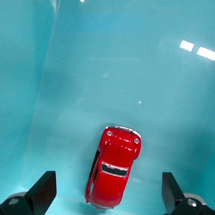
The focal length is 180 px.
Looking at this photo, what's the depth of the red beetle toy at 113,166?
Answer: about 191 millimetres
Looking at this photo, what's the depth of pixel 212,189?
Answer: about 197 millimetres
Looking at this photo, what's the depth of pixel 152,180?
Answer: about 228 millimetres
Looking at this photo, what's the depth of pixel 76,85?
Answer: about 205 millimetres
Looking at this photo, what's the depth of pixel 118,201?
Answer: about 198 millimetres
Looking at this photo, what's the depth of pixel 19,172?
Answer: about 223 millimetres
